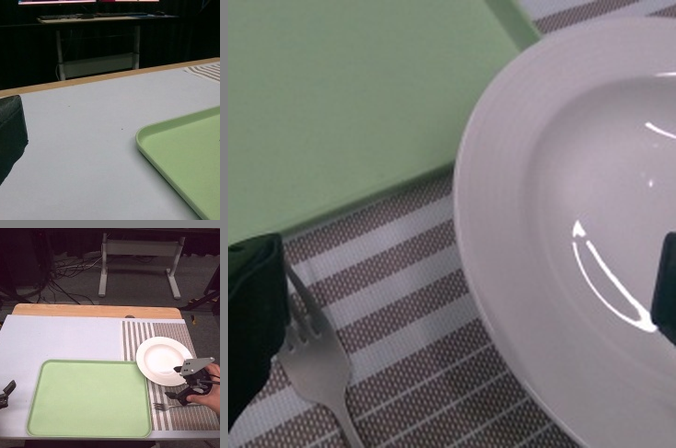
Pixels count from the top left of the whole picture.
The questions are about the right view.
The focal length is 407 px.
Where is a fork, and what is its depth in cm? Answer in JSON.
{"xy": [318, 365], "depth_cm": 15.9}
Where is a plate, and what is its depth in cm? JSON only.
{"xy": [645, 168], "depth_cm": 20.4}
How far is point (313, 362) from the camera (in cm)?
15.9
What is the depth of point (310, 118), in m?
0.20
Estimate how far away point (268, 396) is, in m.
0.15
